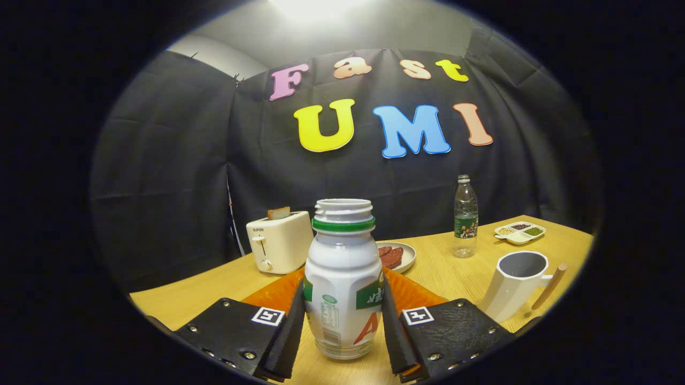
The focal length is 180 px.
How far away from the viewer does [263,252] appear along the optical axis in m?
0.383

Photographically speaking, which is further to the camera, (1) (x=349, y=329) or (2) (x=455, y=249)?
(2) (x=455, y=249)

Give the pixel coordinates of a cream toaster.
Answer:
[278,244]

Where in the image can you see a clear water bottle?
[465, 218]

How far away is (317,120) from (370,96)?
30.7cm

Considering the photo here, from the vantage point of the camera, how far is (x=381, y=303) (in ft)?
0.331

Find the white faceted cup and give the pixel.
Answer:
[516, 283]

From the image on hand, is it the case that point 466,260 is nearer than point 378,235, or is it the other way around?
point 466,260

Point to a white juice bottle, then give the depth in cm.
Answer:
(343, 267), 9.3 cm

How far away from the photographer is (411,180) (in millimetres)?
728

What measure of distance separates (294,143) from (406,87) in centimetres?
69.7

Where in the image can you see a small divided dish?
(518, 232)

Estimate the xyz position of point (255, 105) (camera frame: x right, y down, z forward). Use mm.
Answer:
(-548, -642, 787)

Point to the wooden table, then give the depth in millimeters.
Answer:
[455, 275], 258 millimeters

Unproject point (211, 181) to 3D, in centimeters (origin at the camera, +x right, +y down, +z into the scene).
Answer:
(-70.9, -11.1, 70.6)

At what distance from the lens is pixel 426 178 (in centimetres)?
72.0

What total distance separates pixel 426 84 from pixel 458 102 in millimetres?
215

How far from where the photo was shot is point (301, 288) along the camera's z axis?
107 mm

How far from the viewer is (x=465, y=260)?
0.306m

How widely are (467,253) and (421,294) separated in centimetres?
33.1

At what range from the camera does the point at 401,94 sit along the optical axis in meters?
0.726

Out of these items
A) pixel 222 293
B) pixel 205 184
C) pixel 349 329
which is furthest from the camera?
pixel 205 184

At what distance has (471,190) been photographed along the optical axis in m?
0.325
